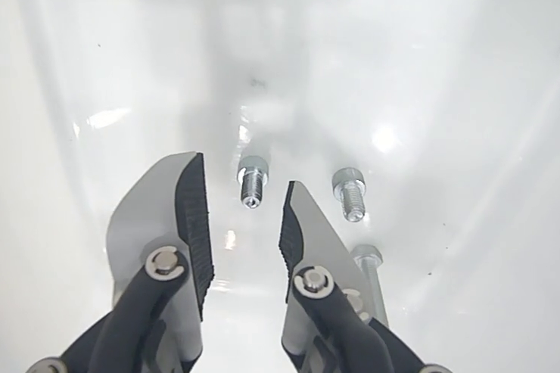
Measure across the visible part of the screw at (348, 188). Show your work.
Physical span: about 2.2 cm
Edges: (348, 167), (348, 221)
Apparent span = 221 - 167 = 54 px
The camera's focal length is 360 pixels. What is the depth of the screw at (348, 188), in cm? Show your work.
Distance = focal length * physical span / apparent span = 360 * 2.2 / 54 = 14.7 cm
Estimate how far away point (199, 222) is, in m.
0.112
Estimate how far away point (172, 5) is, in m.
0.112
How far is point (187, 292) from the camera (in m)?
0.085
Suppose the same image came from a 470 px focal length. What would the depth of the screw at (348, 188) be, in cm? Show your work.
Distance = focal length * physical span / apparent span = 470 * 2.2 / 54 = 19.1 cm
